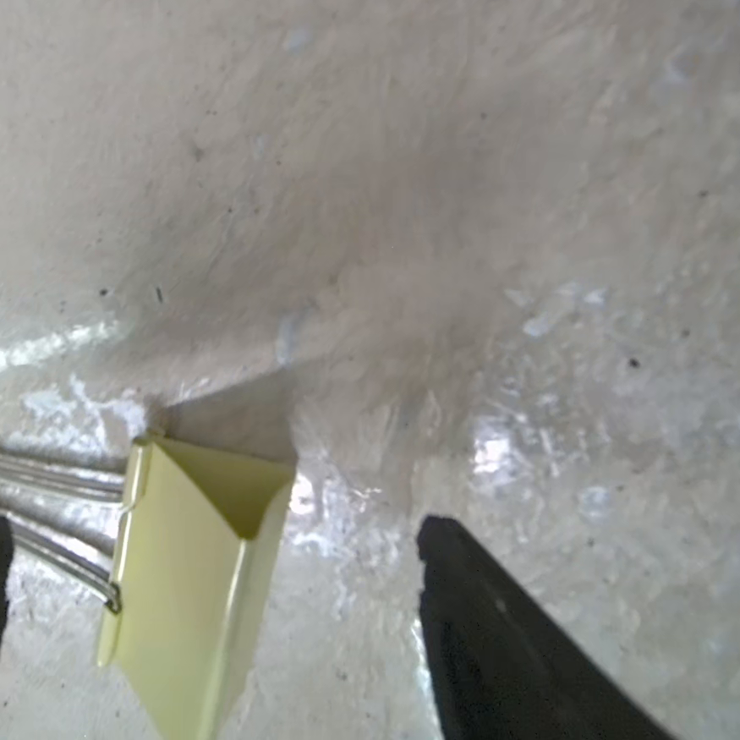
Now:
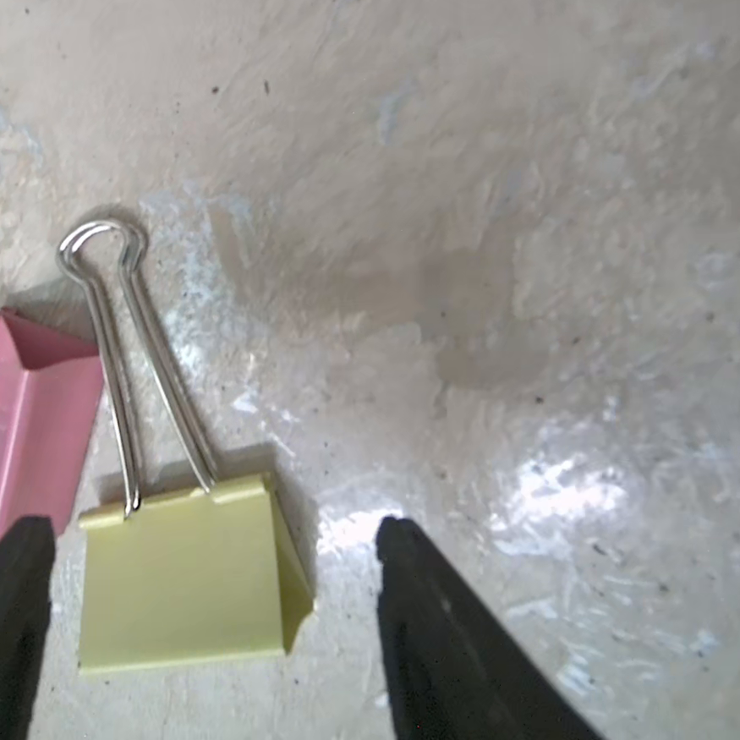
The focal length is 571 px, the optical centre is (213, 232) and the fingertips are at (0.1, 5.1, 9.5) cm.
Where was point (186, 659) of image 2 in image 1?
out of view
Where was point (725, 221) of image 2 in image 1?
[606, 457]
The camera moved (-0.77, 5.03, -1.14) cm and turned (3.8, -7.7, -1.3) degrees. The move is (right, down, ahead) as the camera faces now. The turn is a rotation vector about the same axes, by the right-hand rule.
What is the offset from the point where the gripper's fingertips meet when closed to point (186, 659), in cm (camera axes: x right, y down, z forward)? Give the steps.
Same point in image 1: out of view, so can't triangulate
Estimated depth ≈ 12.4 cm
Right of the camera ≈ -0.6 cm
Down from the camera ≈ 8.7 cm
Offset = (right, down, depth) - fingertips = (-0.6, 8.7, 12.4) - (0.1, 5.1, 9.5) = (-0.7, 3.6, 2.9) cm
Between the fingers? no
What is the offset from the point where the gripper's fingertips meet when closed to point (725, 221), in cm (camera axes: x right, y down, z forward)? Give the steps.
Same point in image 1: (606, 457)
Lens distortion: small
Corrected for the turn = (606, 457) rotated by (-3.8, 7.7, 1.3) degrees = (740, 542)
Disparity in y = 542 - 221 = 321 px
Pixels from centre = 542 - 232 = 310 px
Depth = (focal length × move down - pixels from centre × move ahead) / disparity = (571 × 5.03 - 310 × (-1.14)) / 321 = (2872.13 - (-353.4)) / 321 = 3225.53 / 321 = 10.0 cm
Right of the camera = (x - centre x) × depth / focal length = (725 - 213) × 10.0 / 571 = 9.0 cm
Down from the camera = (y - centre y) × depth / focal length = (221 - 232) × 10.0 / 571 = -0.2 cm
Offset = (right, down, depth) - fingertips = (9.0, -0.2, 10.0) - (0.1, 5.1, 9.5) = (8.9, -5.3, 0.5) cm
Between the fingers? no
